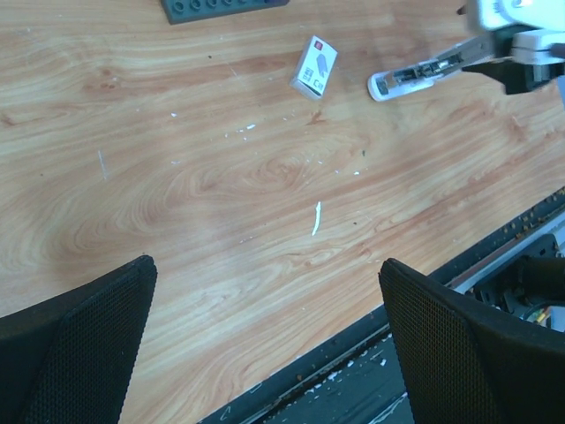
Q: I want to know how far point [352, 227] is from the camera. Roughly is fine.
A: Around 39cm.
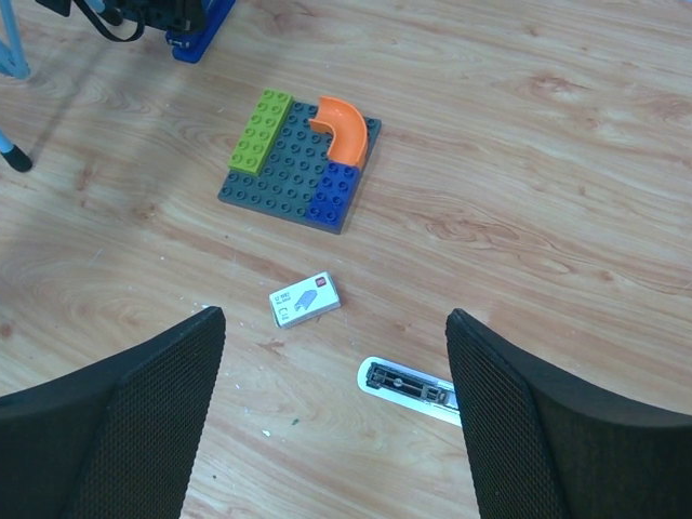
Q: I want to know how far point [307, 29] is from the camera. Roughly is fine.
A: Around 53cm.
